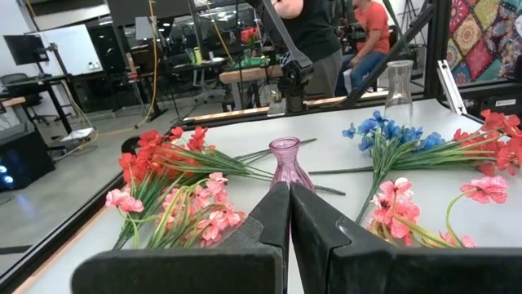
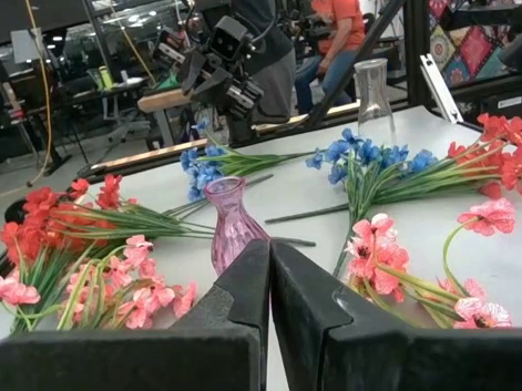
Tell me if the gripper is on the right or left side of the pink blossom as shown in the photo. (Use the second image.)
left
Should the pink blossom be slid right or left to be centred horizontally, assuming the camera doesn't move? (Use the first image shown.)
left
